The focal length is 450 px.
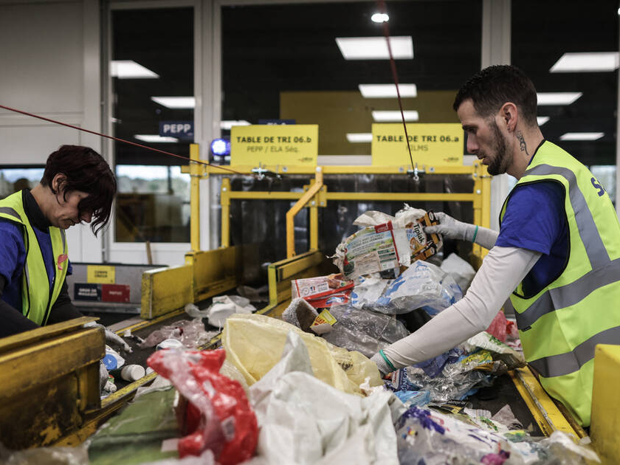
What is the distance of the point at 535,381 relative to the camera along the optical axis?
5.73ft

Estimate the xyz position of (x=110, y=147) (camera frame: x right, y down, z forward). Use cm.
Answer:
(-232, -99, 534)

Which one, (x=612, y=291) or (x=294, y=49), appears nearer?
(x=612, y=291)

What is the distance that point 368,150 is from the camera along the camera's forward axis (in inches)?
196

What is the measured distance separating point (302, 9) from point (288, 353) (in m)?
5.03

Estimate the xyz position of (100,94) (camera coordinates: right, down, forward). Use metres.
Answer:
(-2.38, -1.56, 5.21)

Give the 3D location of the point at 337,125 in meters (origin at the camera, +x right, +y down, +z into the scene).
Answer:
(0.31, -1.22, 5.14)

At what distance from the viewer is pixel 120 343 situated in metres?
2.18

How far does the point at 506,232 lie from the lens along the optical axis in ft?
4.39

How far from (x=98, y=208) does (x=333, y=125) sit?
12.3ft

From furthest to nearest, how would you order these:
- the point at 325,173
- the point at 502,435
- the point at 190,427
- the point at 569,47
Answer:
the point at 569,47, the point at 325,173, the point at 502,435, the point at 190,427

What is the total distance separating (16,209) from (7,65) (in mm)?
4906

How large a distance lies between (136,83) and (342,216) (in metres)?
3.26

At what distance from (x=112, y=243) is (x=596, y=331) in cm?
518

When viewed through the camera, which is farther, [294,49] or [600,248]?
[294,49]

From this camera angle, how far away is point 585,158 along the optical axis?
4768 mm

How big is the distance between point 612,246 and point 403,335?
0.81m

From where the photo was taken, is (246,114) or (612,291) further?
(246,114)

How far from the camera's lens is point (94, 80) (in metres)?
5.21

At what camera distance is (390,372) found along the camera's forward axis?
4.61 ft

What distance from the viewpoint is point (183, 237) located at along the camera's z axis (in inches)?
212

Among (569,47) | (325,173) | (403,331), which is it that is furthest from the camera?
(569,47)

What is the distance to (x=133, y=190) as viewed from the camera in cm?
543
